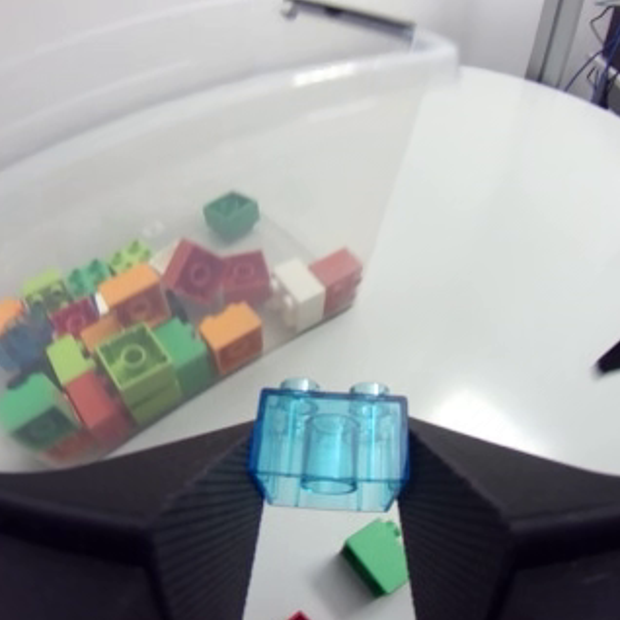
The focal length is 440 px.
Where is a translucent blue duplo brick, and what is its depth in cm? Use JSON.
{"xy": [328, 461], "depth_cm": 8.1}
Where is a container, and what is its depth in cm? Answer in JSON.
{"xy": [102, 229], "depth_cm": 12.0}
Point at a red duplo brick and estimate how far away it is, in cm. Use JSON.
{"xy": [340, 271], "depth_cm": 25.7}
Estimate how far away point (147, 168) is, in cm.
11.2
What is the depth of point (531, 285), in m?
0.33
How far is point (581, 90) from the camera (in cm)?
111.0
